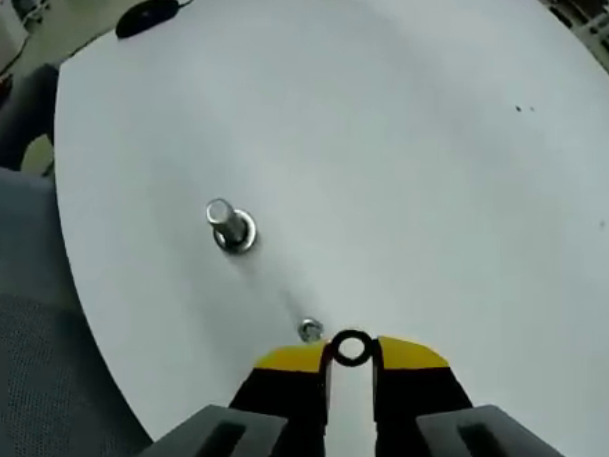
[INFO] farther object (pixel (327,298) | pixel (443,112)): pixel (443,112)
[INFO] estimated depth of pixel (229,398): 21.3 cm
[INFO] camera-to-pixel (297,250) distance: 24.9 cm
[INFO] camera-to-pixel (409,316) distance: 23.4 cm
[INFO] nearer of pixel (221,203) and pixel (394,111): pixel (221,203)
